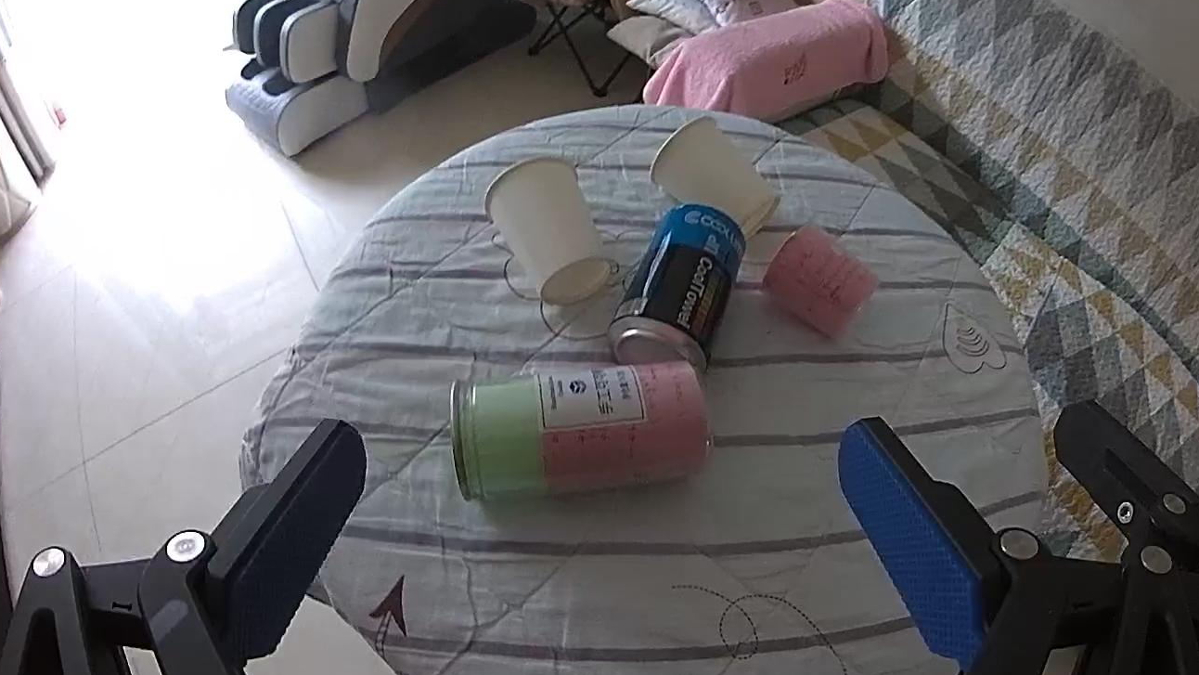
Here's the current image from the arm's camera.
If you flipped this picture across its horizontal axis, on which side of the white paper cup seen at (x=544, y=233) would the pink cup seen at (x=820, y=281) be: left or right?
Right
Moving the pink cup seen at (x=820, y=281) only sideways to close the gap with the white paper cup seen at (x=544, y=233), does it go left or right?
Left
